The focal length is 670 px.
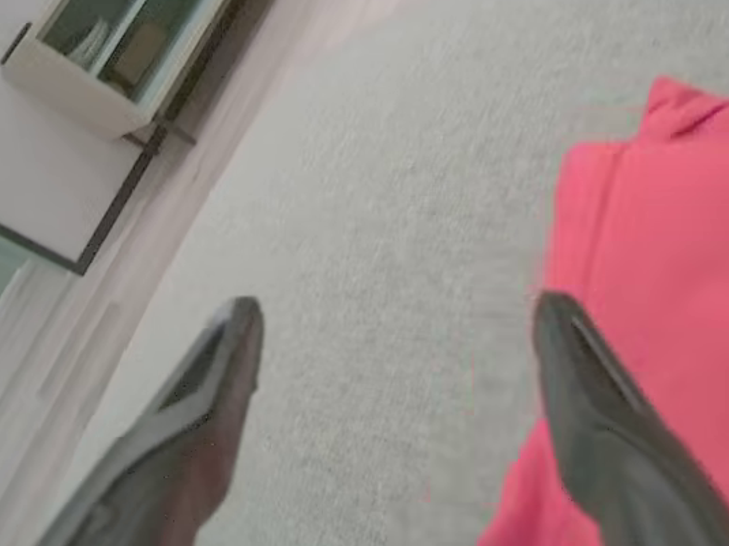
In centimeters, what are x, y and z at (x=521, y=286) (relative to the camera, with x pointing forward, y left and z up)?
(22.2, -5.2, -0.4)

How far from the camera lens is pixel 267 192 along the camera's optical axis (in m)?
0.480

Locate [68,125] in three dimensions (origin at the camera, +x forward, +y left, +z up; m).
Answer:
(2.118, 0.923, 0.461)

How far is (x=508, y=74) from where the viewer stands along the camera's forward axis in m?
0.302

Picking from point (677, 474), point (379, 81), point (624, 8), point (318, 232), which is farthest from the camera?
point (379, 81)

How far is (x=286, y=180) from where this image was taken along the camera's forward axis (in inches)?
18.06

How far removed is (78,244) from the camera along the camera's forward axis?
7.204 ft

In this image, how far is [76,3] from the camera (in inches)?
80.23

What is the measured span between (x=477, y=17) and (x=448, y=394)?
0.761 ft

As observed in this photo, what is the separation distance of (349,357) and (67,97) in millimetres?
2044

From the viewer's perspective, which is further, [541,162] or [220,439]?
[541,162]

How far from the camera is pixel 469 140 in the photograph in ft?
0.969

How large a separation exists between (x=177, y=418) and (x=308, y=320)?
0.241 m

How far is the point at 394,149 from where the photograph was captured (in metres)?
0.349

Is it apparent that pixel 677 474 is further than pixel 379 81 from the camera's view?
No

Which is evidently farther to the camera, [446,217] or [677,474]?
[446,217]

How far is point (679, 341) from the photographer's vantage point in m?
0.131

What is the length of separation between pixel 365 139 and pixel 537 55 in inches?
4.87

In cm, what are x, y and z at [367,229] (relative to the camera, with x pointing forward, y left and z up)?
(32.7, -0.1, 2.1)

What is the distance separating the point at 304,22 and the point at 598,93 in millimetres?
1907

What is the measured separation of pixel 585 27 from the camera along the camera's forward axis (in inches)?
10.83

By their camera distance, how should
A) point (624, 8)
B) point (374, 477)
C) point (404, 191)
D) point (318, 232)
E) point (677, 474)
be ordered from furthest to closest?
point (318, 232) > point (404, 191) > point (624, 8) > point (374, 477) > point (677, 474)

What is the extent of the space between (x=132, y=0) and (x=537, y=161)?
211.8 centimetres
